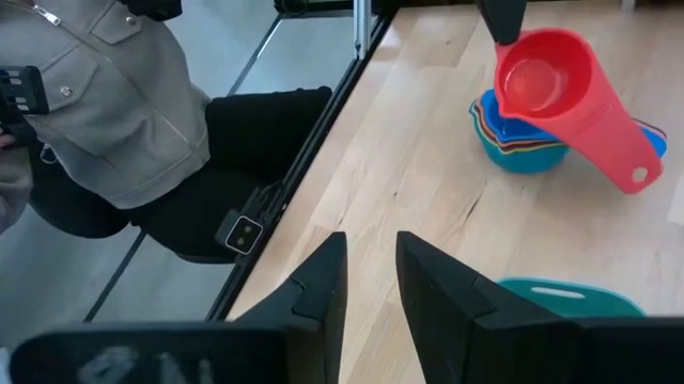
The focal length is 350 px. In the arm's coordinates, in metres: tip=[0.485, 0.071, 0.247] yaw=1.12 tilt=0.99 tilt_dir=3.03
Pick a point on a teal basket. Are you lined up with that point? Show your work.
Teal basket: pixel (575, 300)
Where the gripper would land if lowered straight down: (485, 345)
Offset right in the image ~ 0.074 m
Offset up in the image ~ 0.022 m
Image right, in the arm's axes = (cos(yaw), sin(yaw)) = (cos(1.12), sin(1.12)) = (0.436, 0.900)
Image up, in the arm's axes = (-sin(yaw), cos(yaw)) = (-0.900, 0.436)
Move = offset right * image right + offset up * image up = 0.074 * (0.436, 0.900) + 0.022 * (-0.900, 0.436) = (0.012, 0.076) m
New position = tip + move = (0.485, 0.071) + (0.012, 0.076) = (0.497, 0.147) m
Length of the move = sqrt(0.012**2 + 0.076**2) = 0.077 m
Lined up (within 0.02 m)? 0.077 >= 0.02, so no
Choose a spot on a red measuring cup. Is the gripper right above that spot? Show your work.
Red measuring cup: pixel (552, 84)
Where the gripper would land if lowered straight down: (485, 345)
Offset right in the image ~ 0.090 m
Offset up in the image ~ 0.138 m
Image right, in the arm's axes = (cos(yaw), sin(yaw)) = (cos(1.12), sin(1.12)) = (0.436, 0.900)
Image up, in the arm's axes = (-sin(yaw), cos(yaw)) = (-0.900, 0.436)
Move = offset right * image right + offset up * image up = 0.090 * (0.436, 0.900) + 0.138 * (-0.900, 0.436) = (-0.085, 0.141) m
New position = tip + move = (0.485, 0.071) + (-0.085, 0.141) = (0.400, 0.212) m
Length of the move = sqrt((-0.085)**2 + 0.141**2) = 0.165 m
Lined up (within 0.02 m)? 0.165 >= 0.02, so no
